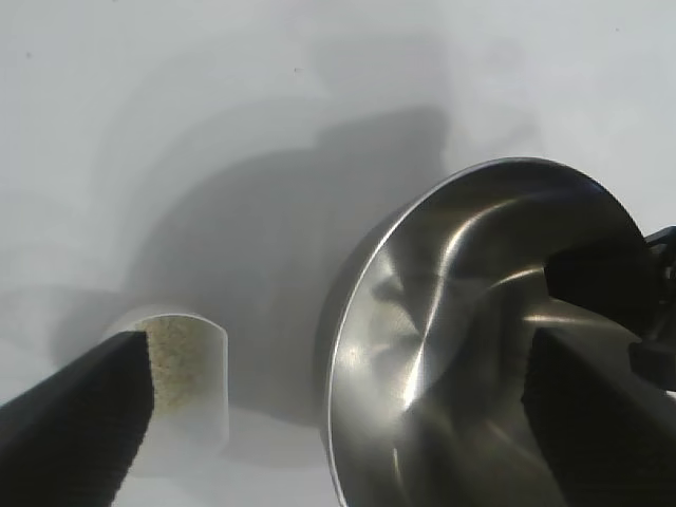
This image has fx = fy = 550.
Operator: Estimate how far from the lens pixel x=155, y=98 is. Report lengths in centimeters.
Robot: 31.0 cm
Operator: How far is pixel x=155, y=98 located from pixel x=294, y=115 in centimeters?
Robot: 8.2 cm
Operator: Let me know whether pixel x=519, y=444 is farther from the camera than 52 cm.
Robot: no
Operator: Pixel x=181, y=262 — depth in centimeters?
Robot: 31.6 cm
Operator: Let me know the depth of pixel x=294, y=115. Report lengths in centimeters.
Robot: 34.2 cm
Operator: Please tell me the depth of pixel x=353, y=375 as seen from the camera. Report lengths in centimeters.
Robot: 34.4 cm
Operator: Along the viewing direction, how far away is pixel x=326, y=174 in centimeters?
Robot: 35.1 cm
